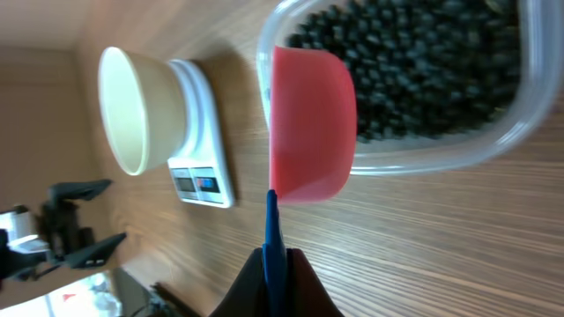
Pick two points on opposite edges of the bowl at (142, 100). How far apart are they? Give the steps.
Actual span ≈ 13.8 cm
Edges: (131, 53), (154, 166)
Span in the image = √((154 − 131)² + (166 − 53)²) = 115 px
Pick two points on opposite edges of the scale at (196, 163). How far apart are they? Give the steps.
Actual span ≈ 21.3 cm
Edges: (177, 60), (205, 204)
Span in the image = √((205 − 177)² + (204 − 60)²) = 147 px
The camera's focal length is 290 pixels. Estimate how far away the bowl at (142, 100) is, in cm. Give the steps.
Distance = focal length × actual span ÷ span in the image = 290 × 13.8 ÷ 115 = 34.8 cm
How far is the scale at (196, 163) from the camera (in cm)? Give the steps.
Distance = focal length × actual span ÷ span in the image = 290 × 21.3 ÷ 147 = 42.0 cm
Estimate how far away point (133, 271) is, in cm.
93.3
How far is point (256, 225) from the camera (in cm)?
38.3
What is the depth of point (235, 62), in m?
0.35
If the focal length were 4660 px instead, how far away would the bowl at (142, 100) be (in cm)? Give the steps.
Distance = focal length × actual span ÷ span in the image = 4660 × 13.8 ÷ 115 = 559.2 cm
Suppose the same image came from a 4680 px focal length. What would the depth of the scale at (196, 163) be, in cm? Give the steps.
Distance = focal length × actual span ÷ span in the image = 4680 × 21.3 ÷ 147 = 678.1 cm
